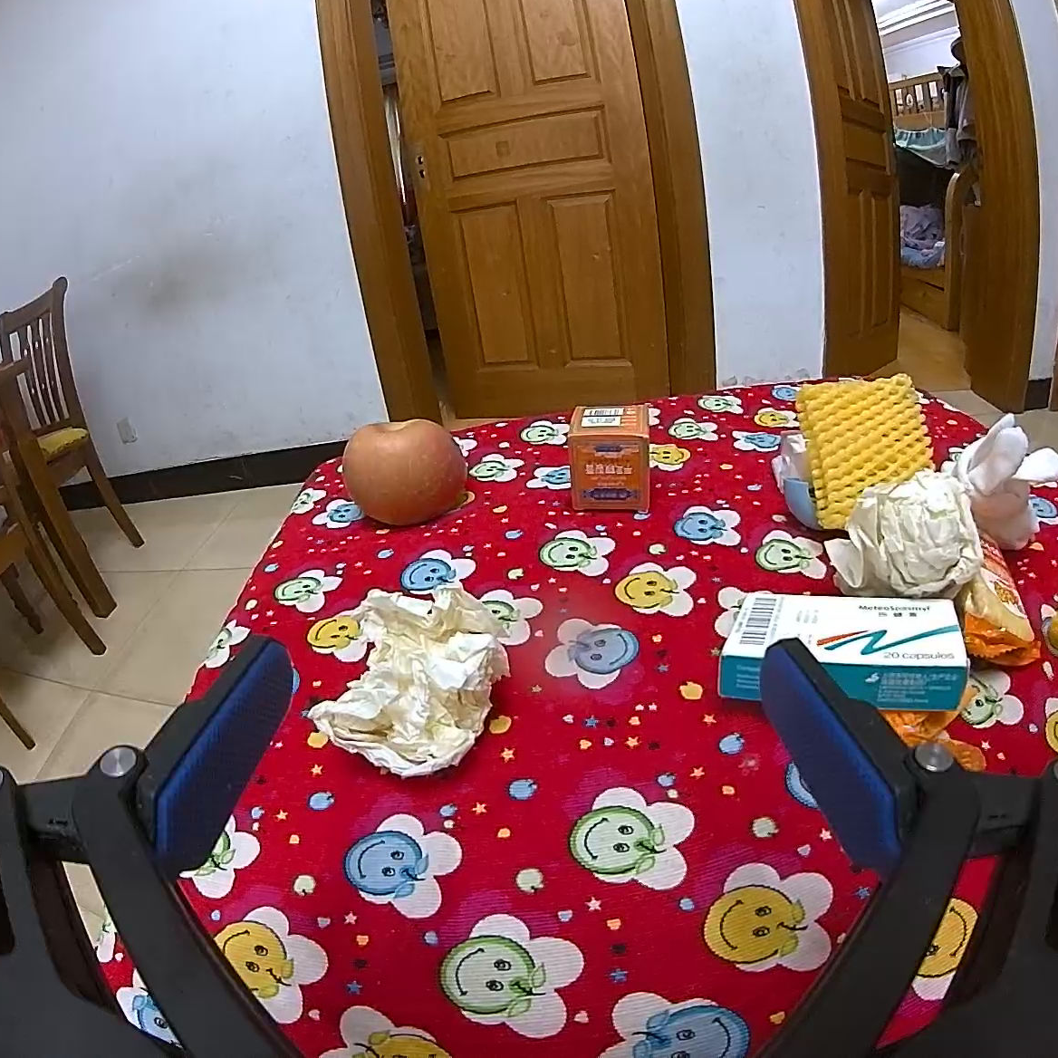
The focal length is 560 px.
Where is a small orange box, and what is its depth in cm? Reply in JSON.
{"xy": [606, 442], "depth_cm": 30.0}
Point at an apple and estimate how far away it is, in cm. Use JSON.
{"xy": [404, 471], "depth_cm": 32.0}
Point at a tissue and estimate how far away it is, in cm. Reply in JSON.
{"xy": [419, 704], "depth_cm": 17.5}
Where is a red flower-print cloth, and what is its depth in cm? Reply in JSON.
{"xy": [384, 908], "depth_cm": 12.7}
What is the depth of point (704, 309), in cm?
146.8
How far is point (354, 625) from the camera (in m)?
0.252
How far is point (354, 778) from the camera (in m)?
0.175
